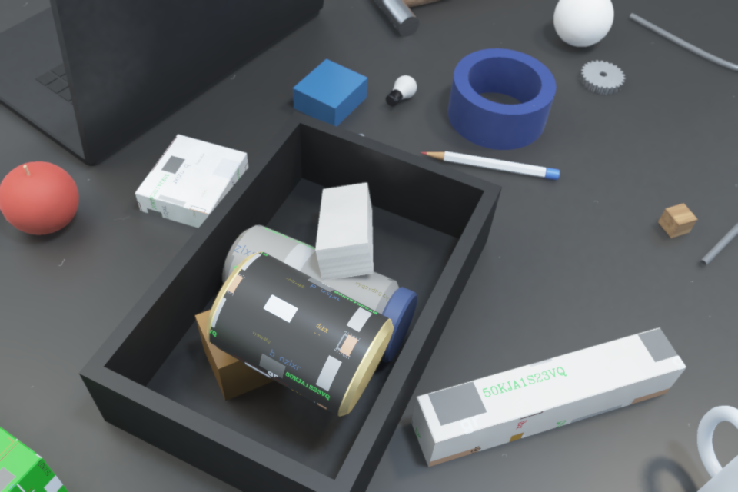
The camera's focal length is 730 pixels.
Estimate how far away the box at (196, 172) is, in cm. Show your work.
True size ≈ 8.7 cm
Endpoints: (164, 217), (217, 145)
Size in pixels = √((217 − 164)² + (217 − 145)²) = 89 px
Distance from the camera = focal length × true size / size in pixels = 730 × 8.7 / 89 = 71.4 cm
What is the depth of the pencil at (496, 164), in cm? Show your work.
True size ≈ 13.8 cm
Endpoints: (421, 152), (558, 175)
Size in pixels = √((558 − 421)² + (175 − 152)²) = 139 px
Distance from the camera = focal length × true size / size in pixels = 730 × 13.8 / 139 = 72.5 cm
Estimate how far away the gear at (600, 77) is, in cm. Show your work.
True size ≈ 4.8 cm
Endpoints: (581, 71), (623, 85)
Size in pixels = √((623 − 581)² + (85 − 71)²) = 44 px
Distance from the camera = focal length × true size / size in pixels = 730 × 4.8 / 44 = 79.6 cm
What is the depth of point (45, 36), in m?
0.819
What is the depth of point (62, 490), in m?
0.479
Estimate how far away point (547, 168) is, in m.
0.729
